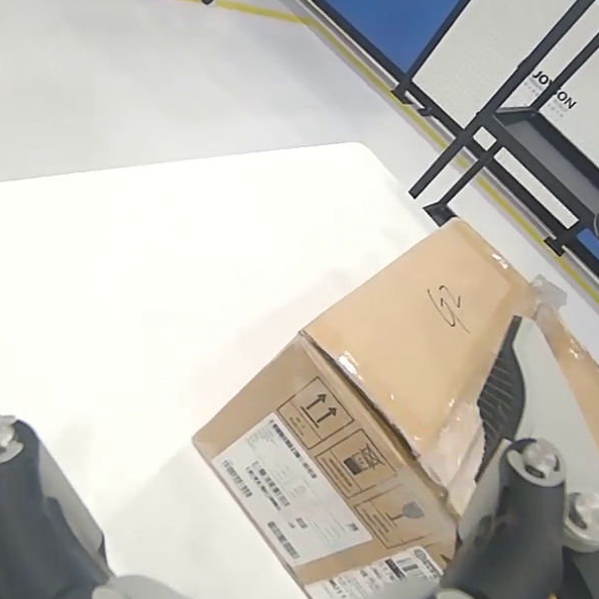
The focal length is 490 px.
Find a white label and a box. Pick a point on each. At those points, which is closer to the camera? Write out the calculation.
White label: pixel (283, 492), depth ≈ 33.1 cm
Box: pixel (350, 451), depth ≈ 28.1 cm
Comparison: 28.1 < 33.1
Closer: box
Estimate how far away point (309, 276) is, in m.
0.583
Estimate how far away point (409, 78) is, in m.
3.103
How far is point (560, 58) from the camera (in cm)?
259.8
